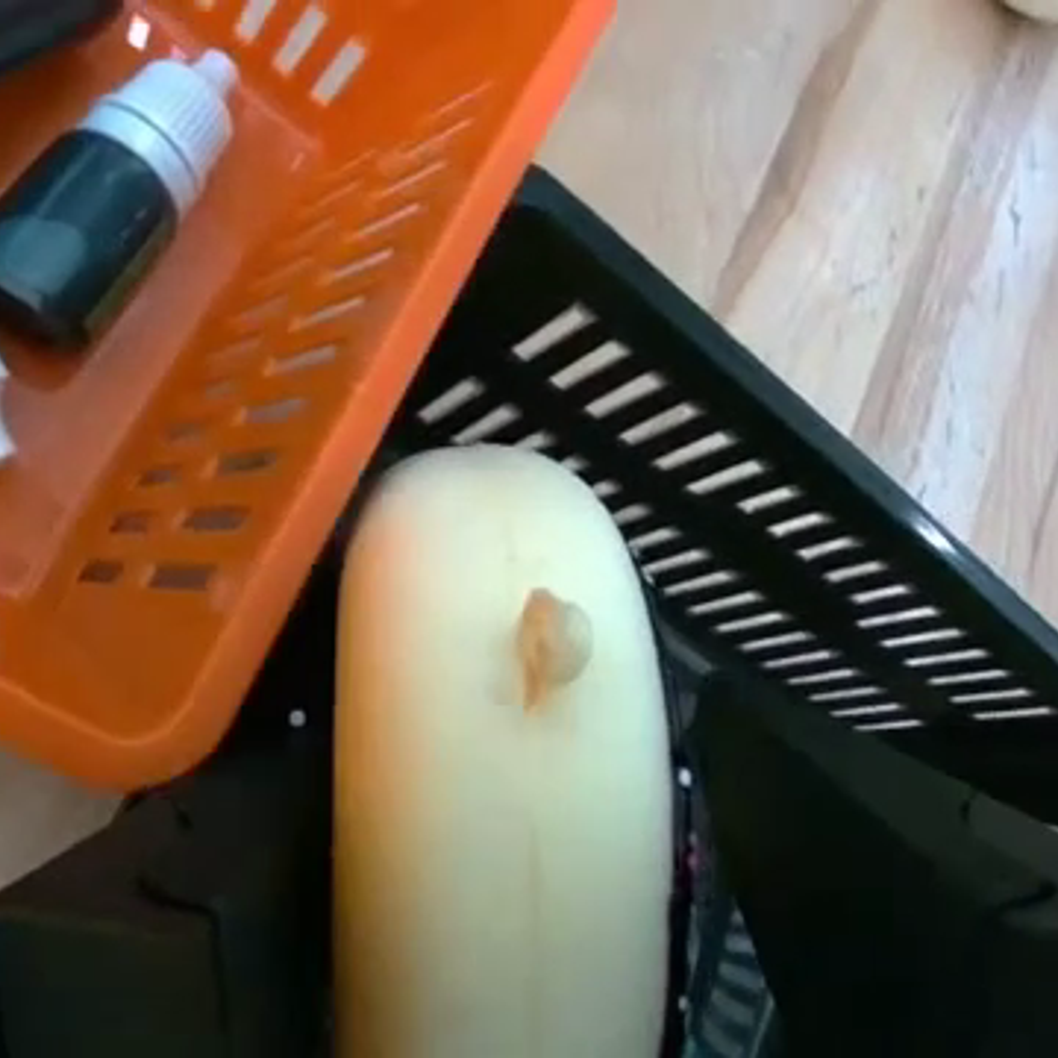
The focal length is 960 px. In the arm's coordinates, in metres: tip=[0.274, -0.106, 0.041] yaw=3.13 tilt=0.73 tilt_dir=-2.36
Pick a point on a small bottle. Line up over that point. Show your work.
Small bottle: at (60, 251)
Going straight down, the gripper lands at: (346, 697)
Gap right in the image ≈ -0.049 m
Gap up in the image ≈ 0.055 m
Image right, in the arm's axes = (cos(yaw), sin(yaw)) = (cos(3.13), sin(3.13)) = (-1.000, 0.012)
Image up, in the arm's axes = (-sin(yaw), cos(yaw)) = (-0.012, -1.000)
Move = gap right × image right + gap up × image up = -0.049 × (-1.000, 0.012) + 0.055 × (-0.012, -1.000) = (0.048, -0.056) m
Target = tip + move = (0.274, -0.106) + (0.048, -0.056) = (0.322, -0.162) m
Distance to move = √(0.048² + (-0.056)²) = 0.074 m
Already lined up (within 0.02 m)? 0.074 ≥ 0.02, so no
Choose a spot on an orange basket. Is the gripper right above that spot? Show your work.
Orange basket: at (54, 598)
Going straight down, the gripper lands at: (346, 697)
Gap right in the image ≈ -0.044 m
Gap up in the image ≈ 0.013 m
Image right, in the arm's axes = (cos(yaw), sin(yaw)) = (cos(3.13), sin(3.13)) = (-1.000, 0.012)
Image up, in the arm's axes = (-sin(yaw), cos(yaw)) = (-0.012, -1.000)
Move = gap right × image right + gap up × image up = -0.044 × (-1.000, 0.012) + 0.013 × (-0.012, -1.000) = (0.044, -0.014) m
Target = tip + move = (0.274, -0.106) + (0.044, -0.014) = (0.318, -0.120) m
Distance to move = √(0.044² + (-0.014)²) = 0.046 m
Lined up (within 0.02 m)? 0.046 ≥ 0.02, so no
